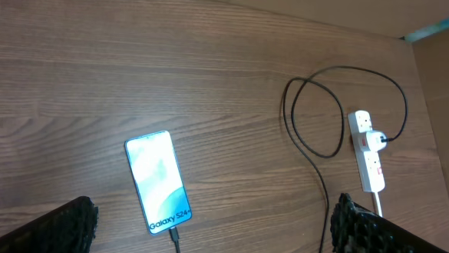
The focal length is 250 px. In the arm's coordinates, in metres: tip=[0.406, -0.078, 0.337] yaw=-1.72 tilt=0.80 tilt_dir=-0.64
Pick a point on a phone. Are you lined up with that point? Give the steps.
Phone: at (152, 157)
Spot straight below the gripper: (123, 187)
Offset right in the picture ~ 0.041 m
Offset up in the picture ~ 0.049 m
Picture right, in the arm's axes = (cos(yaw), sin(yaw)) = (cos(-1.72), sin(-1.72)) = (-0.149, -0.989)
Picture up, in the arm's axes = (-sin(yaw), cos(yaw)) = (0.989, -0.149)
Move = offset right * picture right + offset up * picture up = 0.041 * (-0.149, -0.989) + 0.049 * (0.989, -0.149) = (0.042, -0.048) m
Target = tip + move = (0.406, -0.078) + (0.042, -0.048) = (0.448, -0.126) m
Distance to move = sqrt(0.042**2 + (-0.048)**2) = 0.064 m
Lined up (within 0.02 m)? 0.064 >= 0.02, so no
